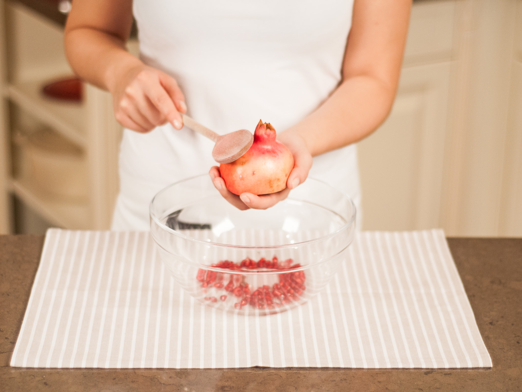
Give me the range from the camera to the striped kitchen towel.

102.5cm

Tell me how wide the pomegranate is.

9.0cm

The striped kitchen towel: how long?

56.7cm

Find the depth of the pomegranate.

105.3cm

